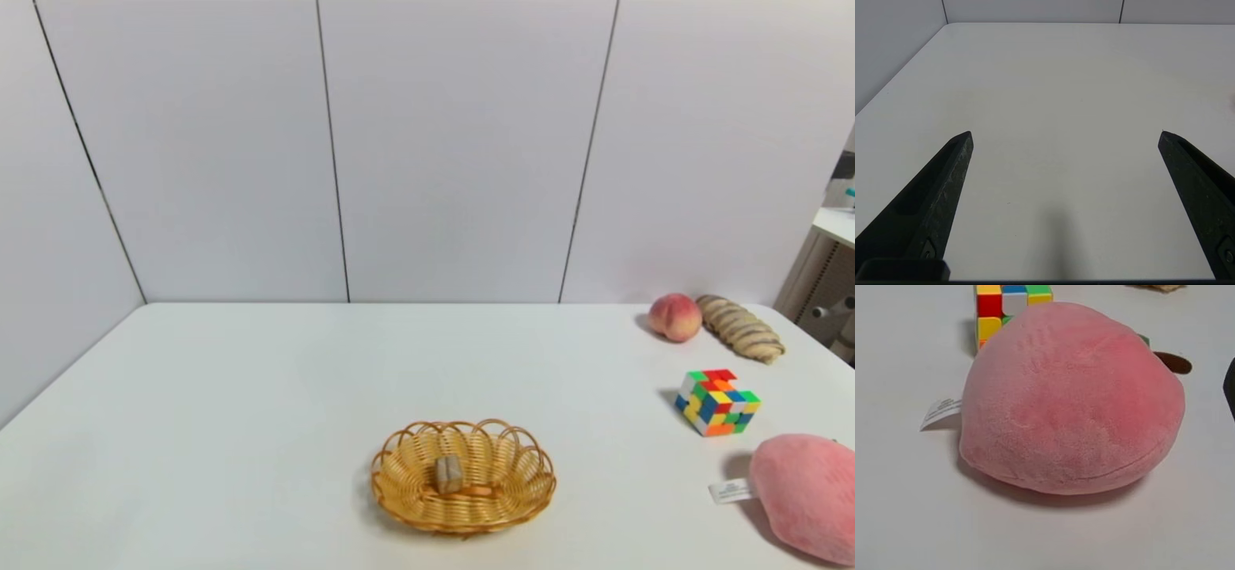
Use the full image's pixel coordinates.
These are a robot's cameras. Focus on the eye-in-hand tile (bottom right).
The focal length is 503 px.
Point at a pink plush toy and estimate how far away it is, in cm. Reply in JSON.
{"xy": [1070, 401], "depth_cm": 23.5}
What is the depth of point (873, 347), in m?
0.426
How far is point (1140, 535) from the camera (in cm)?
25.1
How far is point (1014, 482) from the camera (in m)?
0.263
